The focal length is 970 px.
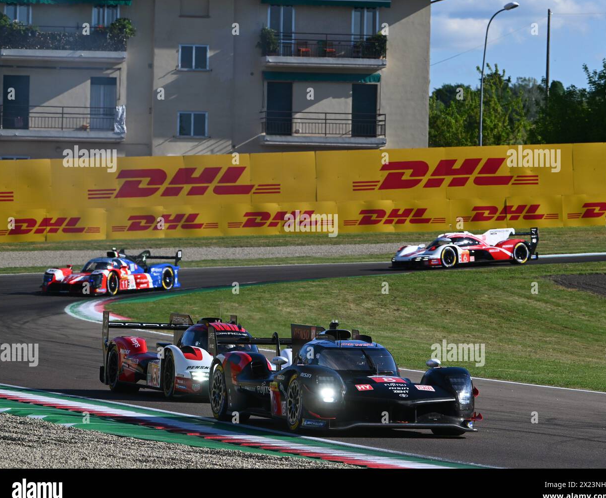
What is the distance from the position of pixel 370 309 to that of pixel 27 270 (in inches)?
506

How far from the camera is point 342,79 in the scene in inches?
1873

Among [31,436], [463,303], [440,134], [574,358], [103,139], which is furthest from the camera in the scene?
[440,134]

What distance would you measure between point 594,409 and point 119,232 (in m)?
25.7

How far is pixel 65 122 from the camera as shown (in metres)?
46.6

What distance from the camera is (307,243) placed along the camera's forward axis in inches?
1460

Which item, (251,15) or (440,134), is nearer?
(251,15)

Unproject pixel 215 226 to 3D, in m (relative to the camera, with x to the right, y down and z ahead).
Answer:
(-3.24, -0.82, 36.06)

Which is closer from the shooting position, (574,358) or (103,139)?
(574,358)

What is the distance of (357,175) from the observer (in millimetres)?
36698

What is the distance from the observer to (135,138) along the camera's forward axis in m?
46.5

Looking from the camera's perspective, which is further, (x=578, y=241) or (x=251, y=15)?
(x=251, y=15)

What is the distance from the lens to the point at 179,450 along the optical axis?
8591mm

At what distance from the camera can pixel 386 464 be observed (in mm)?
8287

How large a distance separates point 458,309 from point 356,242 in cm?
1233

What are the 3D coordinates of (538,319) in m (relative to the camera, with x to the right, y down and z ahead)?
(5.82, 1.75, 23.91)

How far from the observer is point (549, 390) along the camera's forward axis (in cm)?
1453

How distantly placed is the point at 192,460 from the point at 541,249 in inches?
1131

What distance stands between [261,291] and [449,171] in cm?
1283

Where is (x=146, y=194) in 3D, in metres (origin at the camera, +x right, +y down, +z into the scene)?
(-5.80, -2.02, 36.01)

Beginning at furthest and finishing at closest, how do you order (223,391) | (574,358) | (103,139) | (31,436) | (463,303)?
(103,139) > (463,303) > (574,358) > (223,391) > (31,436)

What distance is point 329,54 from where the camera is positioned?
47.4 m
